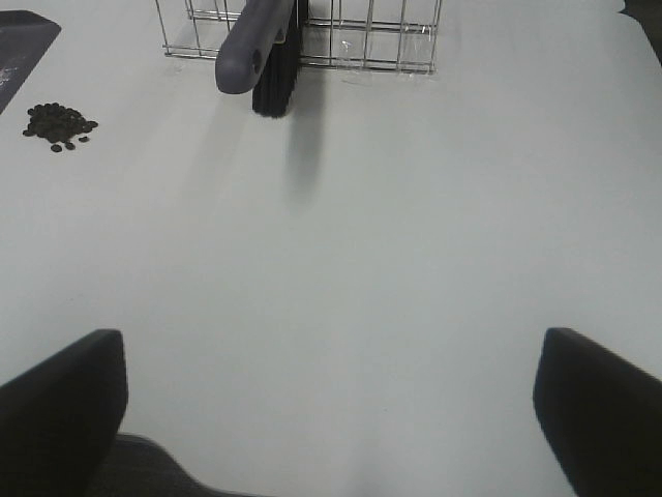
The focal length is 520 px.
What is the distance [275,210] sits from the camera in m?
0.449

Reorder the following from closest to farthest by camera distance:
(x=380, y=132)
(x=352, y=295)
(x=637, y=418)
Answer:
1. (x=637, y=418)
2. (x=352, y=295)
3. (x=380, y=132)

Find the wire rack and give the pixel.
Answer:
[311,35]

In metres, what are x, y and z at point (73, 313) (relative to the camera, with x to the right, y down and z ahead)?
(-0.191, 0.061, 0.388)

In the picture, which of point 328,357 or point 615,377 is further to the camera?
point 328,357

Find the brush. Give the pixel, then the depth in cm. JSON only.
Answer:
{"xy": [264, 53], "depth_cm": 37.5}

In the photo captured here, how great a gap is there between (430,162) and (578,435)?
39.8cm

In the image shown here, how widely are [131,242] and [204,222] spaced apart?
0.060 meters

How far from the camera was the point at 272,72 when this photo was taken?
0.503 meters

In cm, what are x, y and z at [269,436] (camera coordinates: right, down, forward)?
(-4.0, 13.2, 33.3)

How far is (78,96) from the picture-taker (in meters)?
0.542

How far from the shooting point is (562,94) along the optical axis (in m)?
0.546

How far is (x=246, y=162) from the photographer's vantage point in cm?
48.5

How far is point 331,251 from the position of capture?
42.2cm

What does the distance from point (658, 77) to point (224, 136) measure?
46.7 centimetres

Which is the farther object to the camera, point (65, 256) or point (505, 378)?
point (65, 256)

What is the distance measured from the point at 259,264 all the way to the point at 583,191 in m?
0.293

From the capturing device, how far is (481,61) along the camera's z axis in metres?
0.582

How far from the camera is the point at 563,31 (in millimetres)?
618
